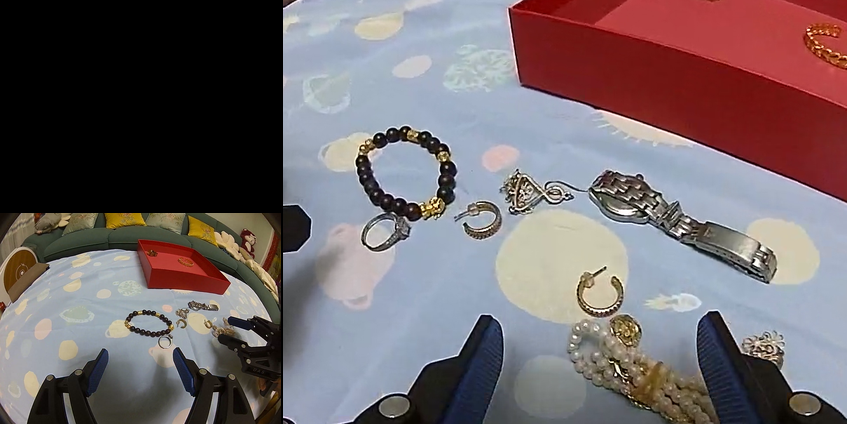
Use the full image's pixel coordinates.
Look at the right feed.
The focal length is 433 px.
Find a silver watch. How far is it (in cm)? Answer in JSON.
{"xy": [681, 221], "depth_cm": 17.8}
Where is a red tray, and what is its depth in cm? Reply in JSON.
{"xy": [709, 118], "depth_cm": 19.5}
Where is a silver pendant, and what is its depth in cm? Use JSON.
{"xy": [531, 193], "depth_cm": 19.2}
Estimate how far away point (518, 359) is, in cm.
14.3
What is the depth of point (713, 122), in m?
0.195
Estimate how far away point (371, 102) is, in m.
0.245
